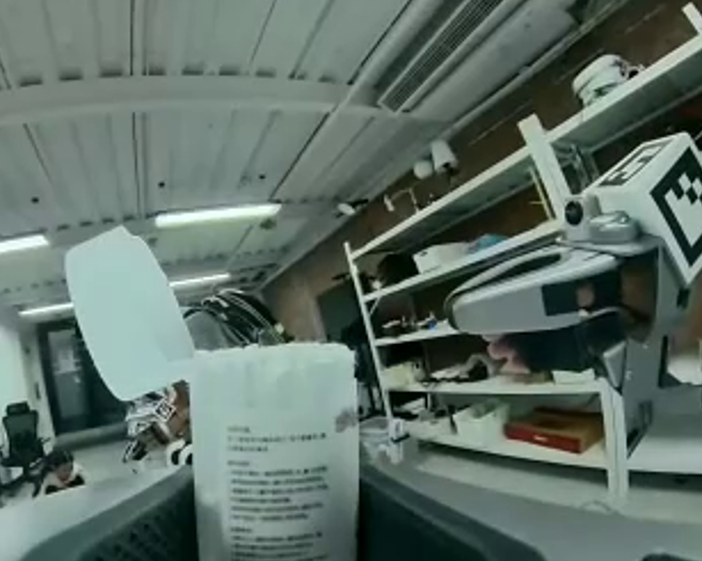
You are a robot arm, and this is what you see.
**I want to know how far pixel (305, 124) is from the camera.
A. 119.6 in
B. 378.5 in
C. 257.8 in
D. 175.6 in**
A.

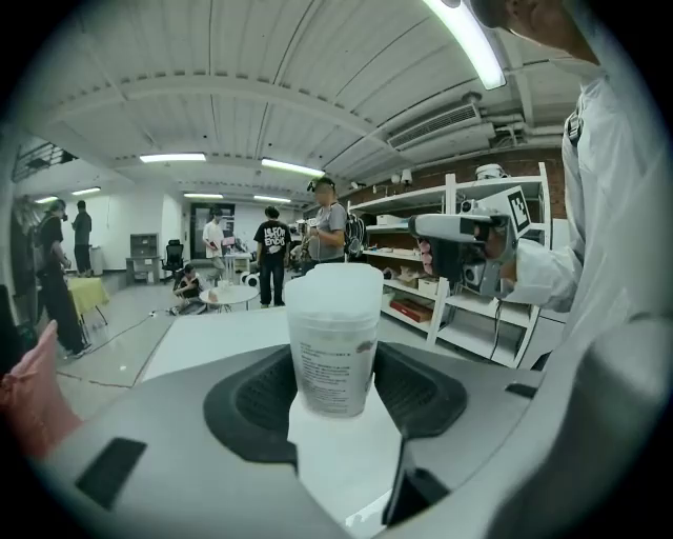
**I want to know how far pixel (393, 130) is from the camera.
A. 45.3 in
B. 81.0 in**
B.

